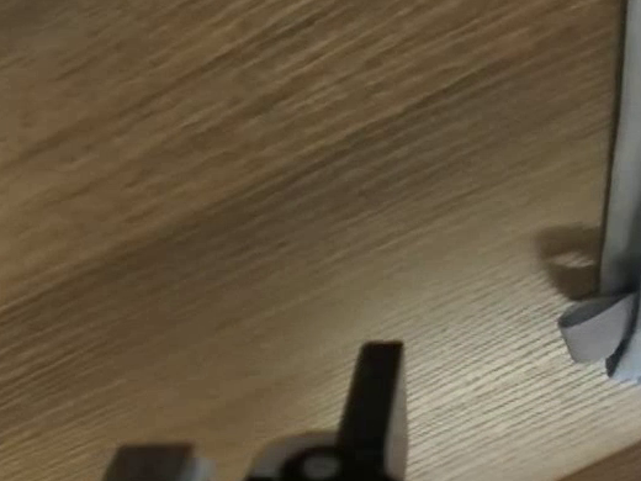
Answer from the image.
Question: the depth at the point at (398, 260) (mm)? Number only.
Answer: 344

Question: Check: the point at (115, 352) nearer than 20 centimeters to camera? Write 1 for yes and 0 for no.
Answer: 0

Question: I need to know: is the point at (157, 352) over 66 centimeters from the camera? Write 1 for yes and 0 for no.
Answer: 0

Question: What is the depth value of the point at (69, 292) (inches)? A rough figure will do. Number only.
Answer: 14

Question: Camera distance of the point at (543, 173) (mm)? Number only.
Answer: 320

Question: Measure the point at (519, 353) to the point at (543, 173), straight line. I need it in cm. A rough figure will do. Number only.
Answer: 8

